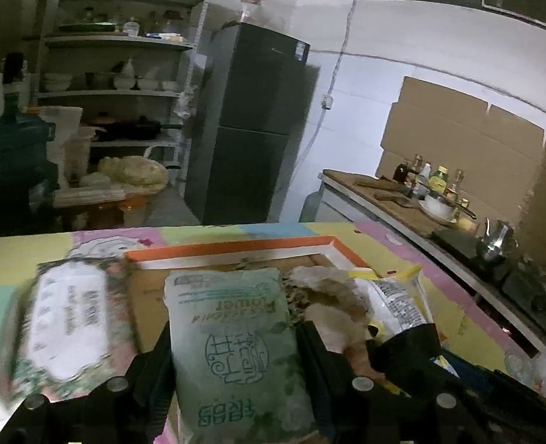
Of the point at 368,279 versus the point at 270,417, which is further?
the point at 368,279

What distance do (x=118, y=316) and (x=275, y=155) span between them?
2.131 metres

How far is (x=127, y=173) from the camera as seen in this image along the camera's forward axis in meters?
1.097

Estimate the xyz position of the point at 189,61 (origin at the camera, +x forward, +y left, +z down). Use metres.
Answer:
(1.639, 0.510, -1.062)

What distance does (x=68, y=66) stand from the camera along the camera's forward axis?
137.5 cm

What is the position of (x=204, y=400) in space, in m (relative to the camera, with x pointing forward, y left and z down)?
(0.079, 0.021, 0.058)

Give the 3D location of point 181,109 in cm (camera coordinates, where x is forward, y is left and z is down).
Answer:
(174.3, 57.9, -75.2)

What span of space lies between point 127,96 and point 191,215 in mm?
1275

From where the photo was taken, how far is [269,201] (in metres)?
2.425

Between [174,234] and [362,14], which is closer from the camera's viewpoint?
[174,234]

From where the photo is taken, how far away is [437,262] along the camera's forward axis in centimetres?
90.8

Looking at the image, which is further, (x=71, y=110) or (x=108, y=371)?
(x=71, y=110)

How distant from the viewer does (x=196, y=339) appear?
93 millimetres

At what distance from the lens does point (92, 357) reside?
13.1 cm

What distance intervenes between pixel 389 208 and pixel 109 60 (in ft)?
6.295

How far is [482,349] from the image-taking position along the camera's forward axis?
1.044 feet

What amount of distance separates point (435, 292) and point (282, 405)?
445 millimetres

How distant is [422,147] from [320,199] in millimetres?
666

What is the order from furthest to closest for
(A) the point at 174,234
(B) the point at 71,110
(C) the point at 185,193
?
(C) the point at 185,193, (B) the point at 71,110, (A) the point at 174,234

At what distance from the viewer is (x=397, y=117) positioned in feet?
5.080

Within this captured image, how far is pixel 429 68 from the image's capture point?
133.7 centimetres

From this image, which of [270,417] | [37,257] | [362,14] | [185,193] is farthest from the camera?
[185,193]

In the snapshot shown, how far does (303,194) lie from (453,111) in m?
1.337
